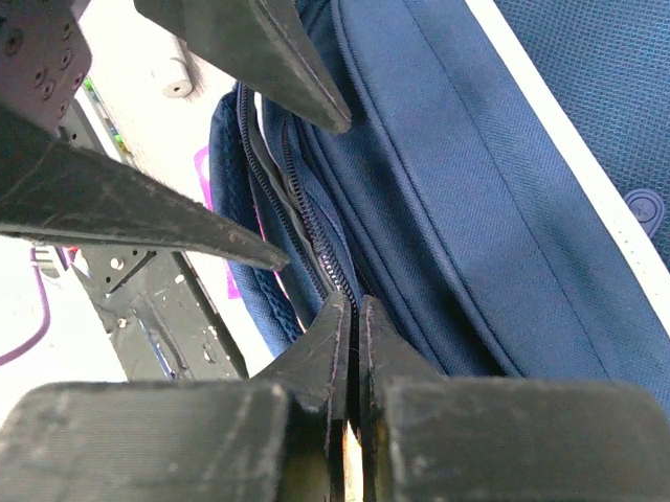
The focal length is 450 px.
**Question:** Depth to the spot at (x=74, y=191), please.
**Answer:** Looking through the camera, the spot at (x=74, y=191) is about 9.1 centimeters away.

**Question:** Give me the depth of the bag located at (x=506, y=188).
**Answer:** The distance between the camera and the bag located at (x=506, y=188) comes out to 15.7 centimeters.

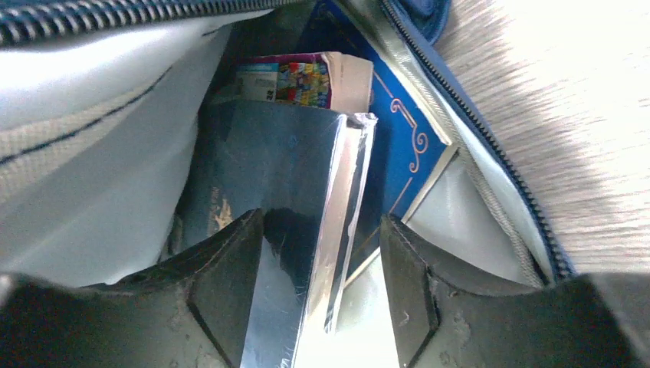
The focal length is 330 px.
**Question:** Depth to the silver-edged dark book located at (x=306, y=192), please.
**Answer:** Looking through the camera, the silver-edged dark book located at (x=306, y=192) is about 13.0 centimeters away.

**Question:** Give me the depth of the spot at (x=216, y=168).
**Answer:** The distance between the camera and the spot at (x=216, y=168) comes out to 17.7 centimeters.

